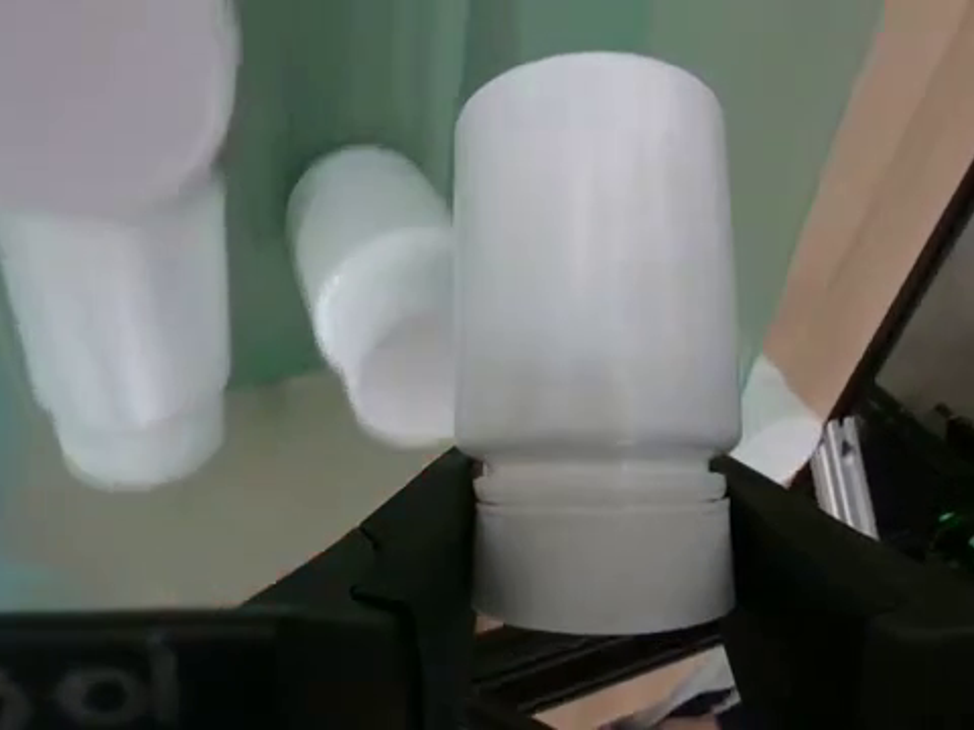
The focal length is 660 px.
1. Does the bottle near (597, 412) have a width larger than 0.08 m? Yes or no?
no
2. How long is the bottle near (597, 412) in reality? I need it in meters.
roughly 0.077 m
